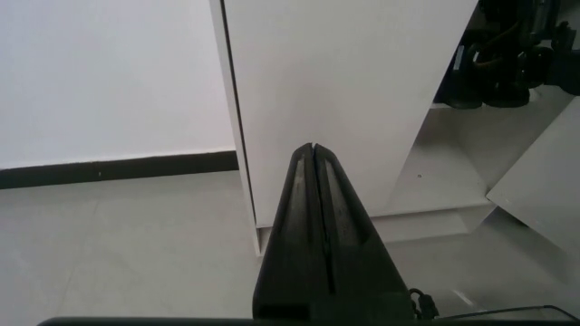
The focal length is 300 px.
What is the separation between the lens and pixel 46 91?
1.742ft

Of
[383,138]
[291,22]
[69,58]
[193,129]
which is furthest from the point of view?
[193,129]

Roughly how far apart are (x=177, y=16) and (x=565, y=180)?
2.094ft

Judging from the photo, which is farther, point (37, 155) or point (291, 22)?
point (37, 155)

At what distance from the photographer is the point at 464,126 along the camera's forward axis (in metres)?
0.603

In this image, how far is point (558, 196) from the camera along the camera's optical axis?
1.441 feet

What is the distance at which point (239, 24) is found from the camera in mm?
246

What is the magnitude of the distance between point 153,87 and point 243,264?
1.250 feet

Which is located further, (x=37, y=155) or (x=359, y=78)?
(x=37, y=155)

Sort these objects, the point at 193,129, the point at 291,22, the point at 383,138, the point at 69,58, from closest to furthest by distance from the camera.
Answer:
the point at 291,22 < the point at 383,138 < the point at 69,58 < the point at 193,129

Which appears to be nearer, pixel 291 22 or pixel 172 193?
pixel 291 22

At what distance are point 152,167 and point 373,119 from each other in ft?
1.717

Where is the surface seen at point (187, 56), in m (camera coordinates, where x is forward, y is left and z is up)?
(0.514, 0.176, 0.189)

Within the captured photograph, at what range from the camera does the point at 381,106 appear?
0.332m

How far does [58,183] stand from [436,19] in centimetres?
79.1

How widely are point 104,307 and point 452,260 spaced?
2.250 ft

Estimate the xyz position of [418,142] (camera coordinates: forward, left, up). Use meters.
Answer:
(0.619, -0.274, 0.047)

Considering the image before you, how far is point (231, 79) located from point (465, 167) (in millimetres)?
513

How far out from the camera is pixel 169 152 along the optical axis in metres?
0.657

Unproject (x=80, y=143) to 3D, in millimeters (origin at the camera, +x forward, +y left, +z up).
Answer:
(617, 438, 45)

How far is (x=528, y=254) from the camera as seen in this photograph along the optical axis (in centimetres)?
61.9

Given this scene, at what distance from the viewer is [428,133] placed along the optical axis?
63.4cm

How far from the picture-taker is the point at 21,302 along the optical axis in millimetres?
538
